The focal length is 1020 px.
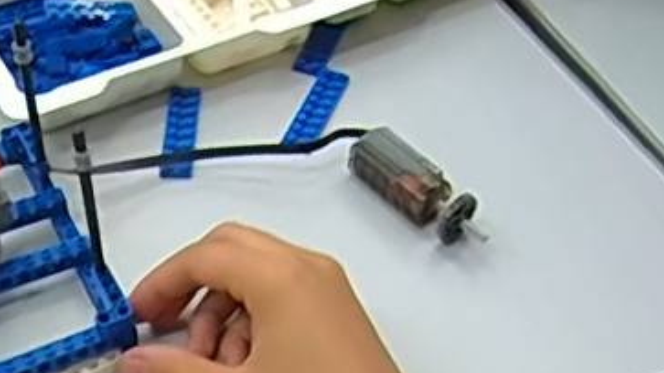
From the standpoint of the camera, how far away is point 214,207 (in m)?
0.481

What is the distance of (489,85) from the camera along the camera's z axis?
58.3 centimetres

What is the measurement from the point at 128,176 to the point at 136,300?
0.095m

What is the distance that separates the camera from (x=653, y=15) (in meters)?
0.648

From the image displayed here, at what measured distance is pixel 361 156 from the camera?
49.2cm

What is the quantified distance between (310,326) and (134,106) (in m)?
0.205

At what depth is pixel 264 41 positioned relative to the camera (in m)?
0.546

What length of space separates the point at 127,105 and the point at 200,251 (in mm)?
151

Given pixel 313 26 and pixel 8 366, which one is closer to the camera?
pixel 8 366

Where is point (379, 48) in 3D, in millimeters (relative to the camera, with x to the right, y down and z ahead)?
(28, -80, 598)

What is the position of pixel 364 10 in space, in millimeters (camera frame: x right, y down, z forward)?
(18, -100, 582)

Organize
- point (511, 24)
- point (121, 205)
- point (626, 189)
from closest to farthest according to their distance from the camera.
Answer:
point (121, 205)
point (626, 189)
point (511, 24)

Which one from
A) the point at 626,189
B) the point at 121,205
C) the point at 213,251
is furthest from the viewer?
the point at 626,189

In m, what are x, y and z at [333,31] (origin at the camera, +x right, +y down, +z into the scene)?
(0.001, -0.086, 0.573)

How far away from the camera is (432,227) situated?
480 mm

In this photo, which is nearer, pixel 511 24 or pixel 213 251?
pixel 213 251

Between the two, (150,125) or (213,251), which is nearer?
(213,251)

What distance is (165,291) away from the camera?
0.409m

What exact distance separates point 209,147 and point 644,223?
221 millimetres

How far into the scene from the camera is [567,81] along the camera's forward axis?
56.8 cm

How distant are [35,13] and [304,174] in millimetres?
173

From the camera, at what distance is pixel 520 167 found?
554mm

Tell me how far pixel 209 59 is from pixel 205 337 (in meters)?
0.182
